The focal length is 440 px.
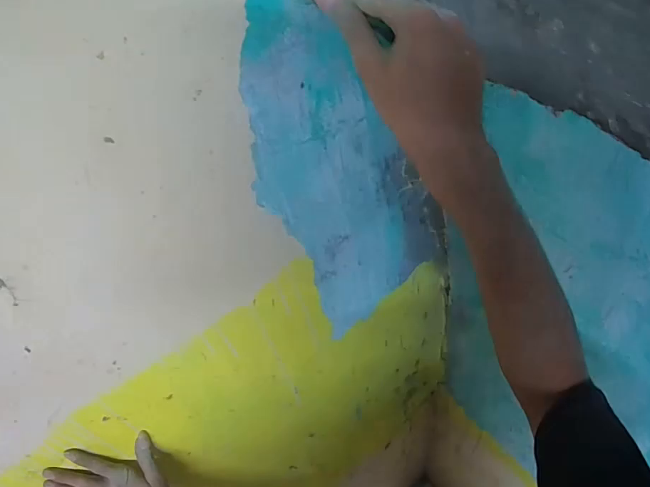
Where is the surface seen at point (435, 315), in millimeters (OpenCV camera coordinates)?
(185, 113, 706)

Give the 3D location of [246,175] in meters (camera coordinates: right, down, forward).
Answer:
(-0.064, -0.058, 0.361)

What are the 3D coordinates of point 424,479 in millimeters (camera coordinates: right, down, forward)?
(407, 824, 1403)

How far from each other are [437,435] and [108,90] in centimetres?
111.5

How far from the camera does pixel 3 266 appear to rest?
253 millimetres

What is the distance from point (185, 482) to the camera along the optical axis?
21.66 inches

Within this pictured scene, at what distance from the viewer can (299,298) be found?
479 millimetres

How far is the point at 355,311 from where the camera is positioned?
0.565 meters

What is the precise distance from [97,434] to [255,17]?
43.2 cm

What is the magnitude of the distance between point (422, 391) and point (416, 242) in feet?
1.420

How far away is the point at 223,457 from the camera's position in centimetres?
55.9

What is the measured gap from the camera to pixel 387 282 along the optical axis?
1.888 ft

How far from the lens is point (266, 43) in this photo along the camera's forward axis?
31.2 cm

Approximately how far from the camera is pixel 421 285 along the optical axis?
63.3 centimetres

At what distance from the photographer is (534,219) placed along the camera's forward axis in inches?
17.30
